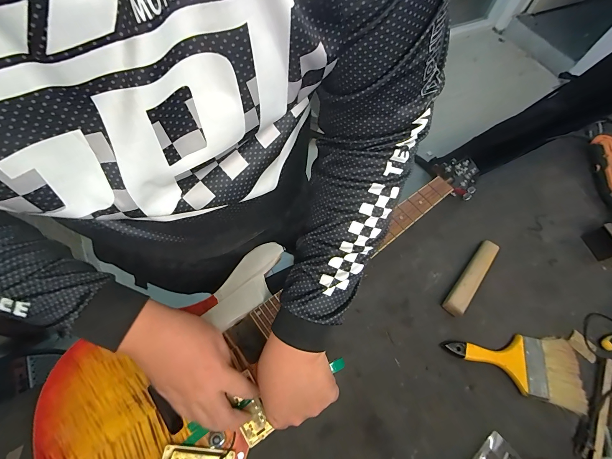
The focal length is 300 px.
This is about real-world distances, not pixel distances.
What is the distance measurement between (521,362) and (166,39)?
0.657m

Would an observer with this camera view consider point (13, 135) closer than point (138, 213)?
Yes

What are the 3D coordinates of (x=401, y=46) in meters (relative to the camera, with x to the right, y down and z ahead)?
(0.070, -0.134, 0.216)

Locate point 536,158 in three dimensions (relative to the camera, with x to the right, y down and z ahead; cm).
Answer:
(59.3, -18.4, 76.2)

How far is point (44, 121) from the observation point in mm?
170

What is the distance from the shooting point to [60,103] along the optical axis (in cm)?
16.8

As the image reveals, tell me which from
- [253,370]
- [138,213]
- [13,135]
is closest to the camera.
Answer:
[13,135]

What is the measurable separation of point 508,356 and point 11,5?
692 millimetres

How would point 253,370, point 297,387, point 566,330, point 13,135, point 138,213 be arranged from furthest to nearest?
point 566,330, point 253,370, point 297,387, point 138,213, point 13,135

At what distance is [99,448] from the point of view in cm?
39.7

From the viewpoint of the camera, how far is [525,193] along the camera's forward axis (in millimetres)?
709

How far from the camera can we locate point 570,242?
2.173 ft

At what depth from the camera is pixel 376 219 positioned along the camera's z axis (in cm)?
29.8

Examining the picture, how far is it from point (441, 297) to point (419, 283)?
4.8cm

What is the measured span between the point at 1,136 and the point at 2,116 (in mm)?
12

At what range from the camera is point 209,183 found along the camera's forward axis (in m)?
0.259

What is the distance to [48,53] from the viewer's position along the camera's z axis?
144 millimetres

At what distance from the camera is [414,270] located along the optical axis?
59.8 cm

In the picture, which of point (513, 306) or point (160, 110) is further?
point (513, 306)

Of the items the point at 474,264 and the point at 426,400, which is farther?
the point at 474,264

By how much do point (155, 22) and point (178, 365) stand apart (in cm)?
32.5

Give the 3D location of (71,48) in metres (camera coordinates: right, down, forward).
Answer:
(-0.117, -0.090, 0.147)

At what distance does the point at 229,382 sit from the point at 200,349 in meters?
0.052
